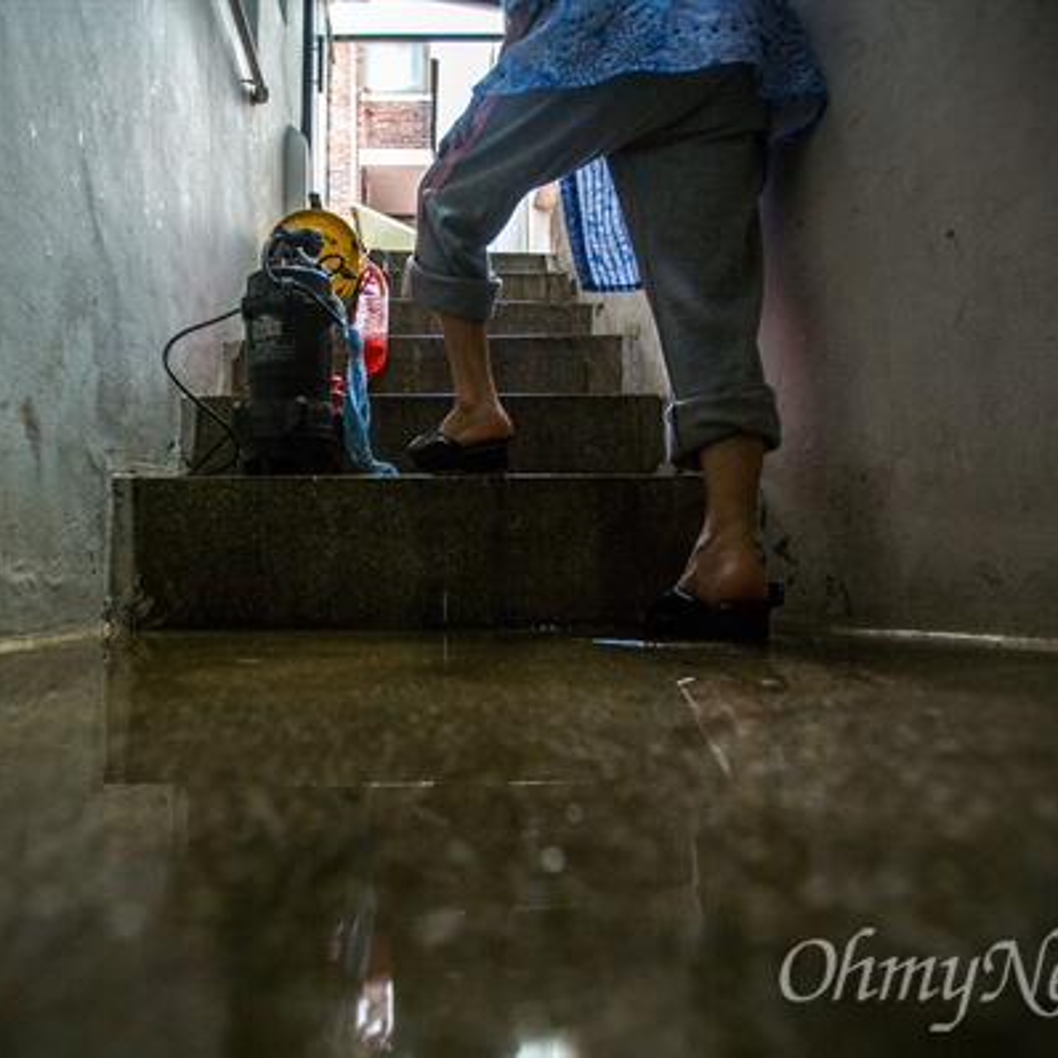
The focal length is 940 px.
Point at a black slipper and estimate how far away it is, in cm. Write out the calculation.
Location: (711, 618)
Edge pixels: (644, 620), (780, 604)
Apparent size = √((780 − 644)² + (620 − 604)²) = 137 px
Real size ≈ 16.5 cm
Distance from the camera = focal length × real size ÷ apparent size = 940 × 16.5 ÷ 137 = 113.2 cm
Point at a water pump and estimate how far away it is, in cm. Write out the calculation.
Location: (291, 360)
Edge pixels: (288, 471), (291, 227)
Apparent size = √((291 − 288)² + (471 − 227)²) = 244 px
Real size ≈ 41.6 cm
Distance from the camera = focal length × real size ÷ apparent size = 940 × 41.6 ÷ 244 = 160.3 cm
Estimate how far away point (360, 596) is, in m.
1.306
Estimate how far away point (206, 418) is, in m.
1.785
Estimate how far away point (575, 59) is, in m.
1.192
